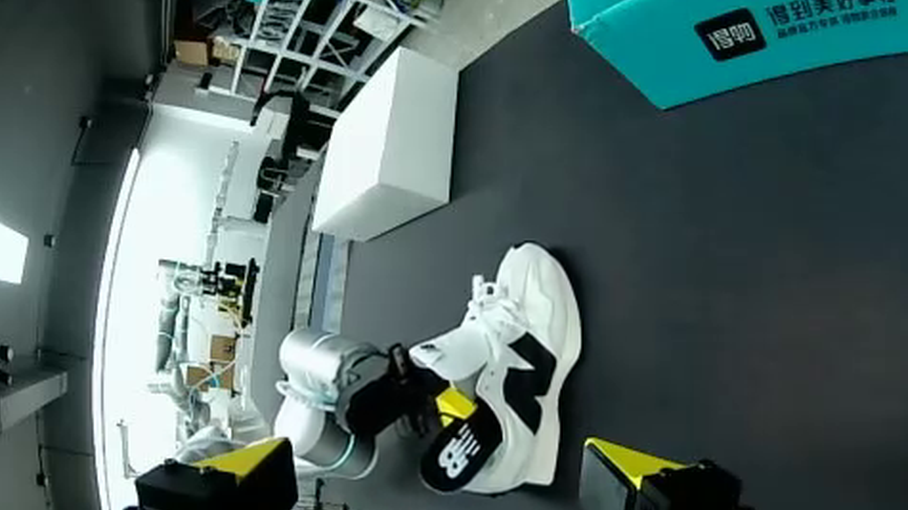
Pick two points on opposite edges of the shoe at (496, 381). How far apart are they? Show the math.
Actual size: about 24.0 cm
Endpoints: (496, 277), (496, 491)
Apparent size = 491 - 277 = 214 px
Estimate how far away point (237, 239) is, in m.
3.813
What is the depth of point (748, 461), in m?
0.246
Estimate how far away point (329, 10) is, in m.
3.336
